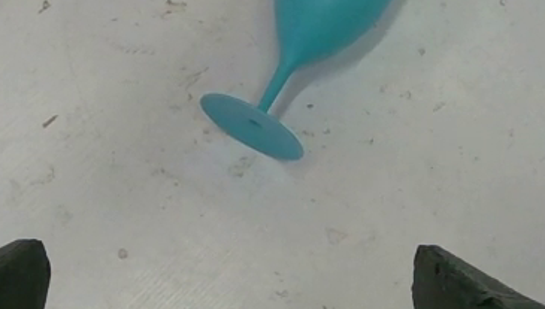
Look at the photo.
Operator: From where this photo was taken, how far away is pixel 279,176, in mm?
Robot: 449 mm
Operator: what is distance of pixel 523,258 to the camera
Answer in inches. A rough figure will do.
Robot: 17 in
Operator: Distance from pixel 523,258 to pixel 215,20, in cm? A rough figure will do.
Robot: 28 cm
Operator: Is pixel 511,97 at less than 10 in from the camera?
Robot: No
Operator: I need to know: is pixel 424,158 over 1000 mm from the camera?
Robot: No
